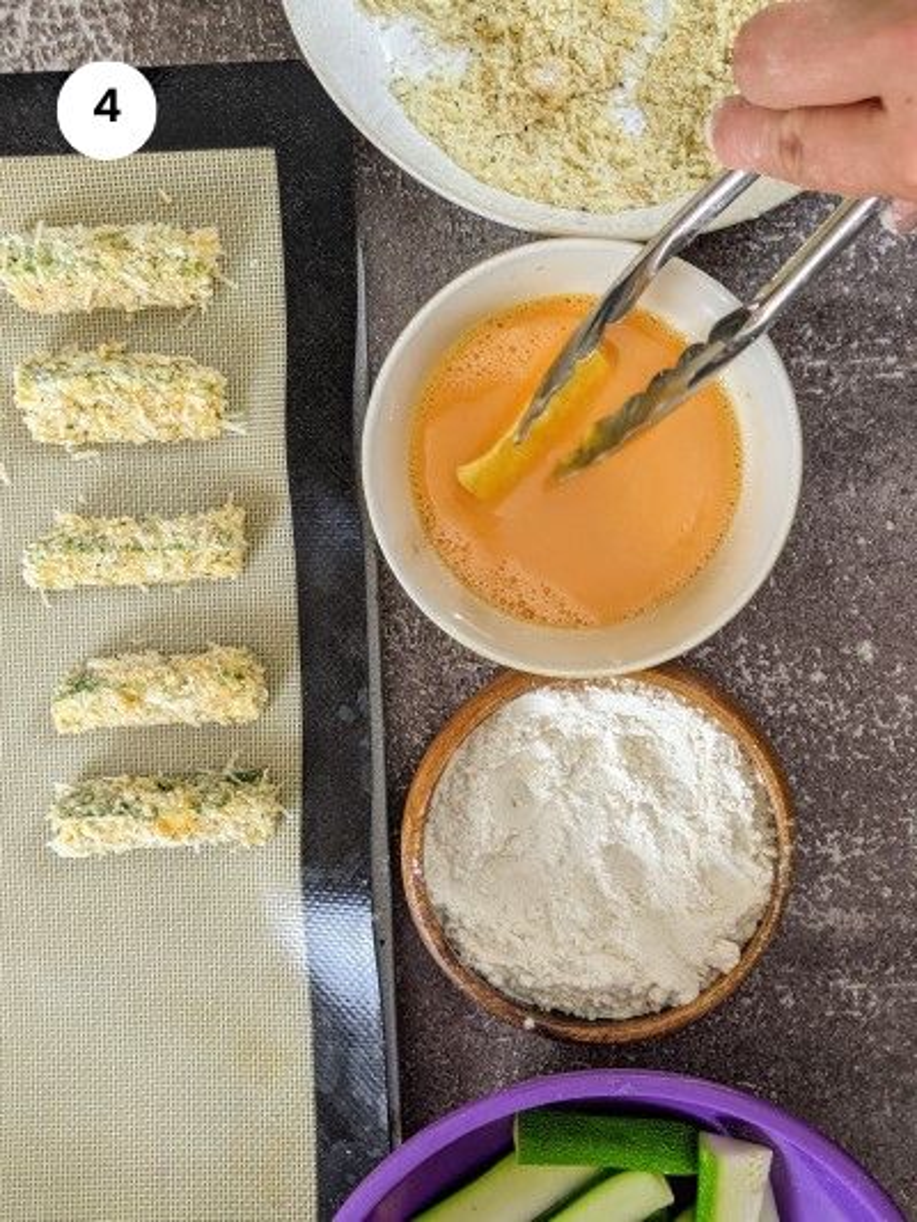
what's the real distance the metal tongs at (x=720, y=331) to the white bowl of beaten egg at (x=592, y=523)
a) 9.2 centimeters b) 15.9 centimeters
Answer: a
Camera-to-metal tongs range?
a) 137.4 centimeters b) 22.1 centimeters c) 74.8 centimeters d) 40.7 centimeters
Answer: c
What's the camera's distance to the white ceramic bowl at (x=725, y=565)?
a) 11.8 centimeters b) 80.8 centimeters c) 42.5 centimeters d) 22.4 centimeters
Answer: b
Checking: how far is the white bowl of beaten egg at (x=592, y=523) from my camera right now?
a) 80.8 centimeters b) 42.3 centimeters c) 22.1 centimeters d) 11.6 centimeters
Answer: a
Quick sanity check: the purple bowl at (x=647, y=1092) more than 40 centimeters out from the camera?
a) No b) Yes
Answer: b
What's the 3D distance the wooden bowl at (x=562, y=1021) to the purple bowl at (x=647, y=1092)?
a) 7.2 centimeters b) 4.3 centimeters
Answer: b
